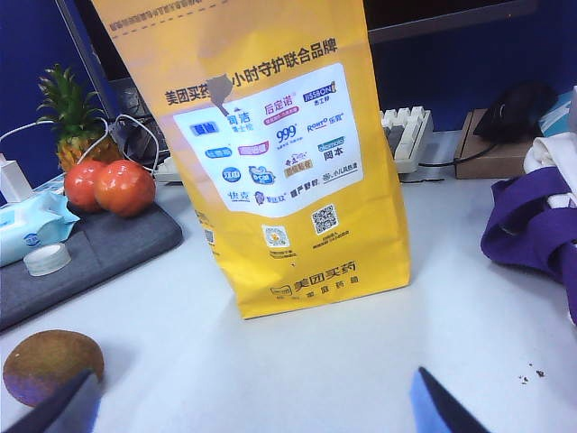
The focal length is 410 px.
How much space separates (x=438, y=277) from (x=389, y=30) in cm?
29.5

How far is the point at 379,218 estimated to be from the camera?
1.055 ft

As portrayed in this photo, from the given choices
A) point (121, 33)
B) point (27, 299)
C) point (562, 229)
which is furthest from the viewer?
point (27, 299)

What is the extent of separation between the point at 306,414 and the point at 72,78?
2.112 ft

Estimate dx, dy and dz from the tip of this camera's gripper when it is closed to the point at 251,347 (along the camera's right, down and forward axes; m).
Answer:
(-0.026, 0.071, 0.239)

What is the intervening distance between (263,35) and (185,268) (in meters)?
0.30

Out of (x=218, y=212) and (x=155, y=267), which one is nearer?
(x=218, y=212)

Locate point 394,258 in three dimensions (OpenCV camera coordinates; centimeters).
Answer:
(8.4, 3.6, 34.3)

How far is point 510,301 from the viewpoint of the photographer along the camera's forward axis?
0.31 metres

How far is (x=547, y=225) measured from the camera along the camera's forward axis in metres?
0.29

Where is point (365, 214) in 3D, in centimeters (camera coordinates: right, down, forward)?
(5.5, -0.1, 31.6)

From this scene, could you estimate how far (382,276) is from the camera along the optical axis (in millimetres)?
349

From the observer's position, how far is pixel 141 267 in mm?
491

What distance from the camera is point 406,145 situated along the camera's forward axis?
1.719ft

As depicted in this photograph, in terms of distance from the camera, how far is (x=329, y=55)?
251 millimetres

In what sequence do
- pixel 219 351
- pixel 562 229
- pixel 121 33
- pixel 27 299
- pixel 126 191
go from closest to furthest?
pixel 121 33, pixel 562 229, pixel 219 351, pixel 27 299, pixel 126 191

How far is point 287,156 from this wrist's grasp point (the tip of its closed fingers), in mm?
191

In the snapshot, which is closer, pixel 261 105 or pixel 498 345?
pixel 261 105

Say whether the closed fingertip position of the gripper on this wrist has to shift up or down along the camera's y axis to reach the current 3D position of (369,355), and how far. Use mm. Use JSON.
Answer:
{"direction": "down", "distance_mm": 65}

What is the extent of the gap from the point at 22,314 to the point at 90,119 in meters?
0.37

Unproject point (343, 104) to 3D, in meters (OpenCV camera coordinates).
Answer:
(0.032, -0.073, 0.268)

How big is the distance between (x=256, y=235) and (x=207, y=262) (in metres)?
0.17

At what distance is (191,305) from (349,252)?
0.565ft

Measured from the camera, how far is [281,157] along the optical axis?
0.883ft

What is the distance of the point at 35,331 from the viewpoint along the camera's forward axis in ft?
1.40

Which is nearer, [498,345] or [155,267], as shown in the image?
[498,345]

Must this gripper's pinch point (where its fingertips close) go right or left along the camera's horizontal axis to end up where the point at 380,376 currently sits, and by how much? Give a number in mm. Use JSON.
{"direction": "right", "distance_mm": 68}
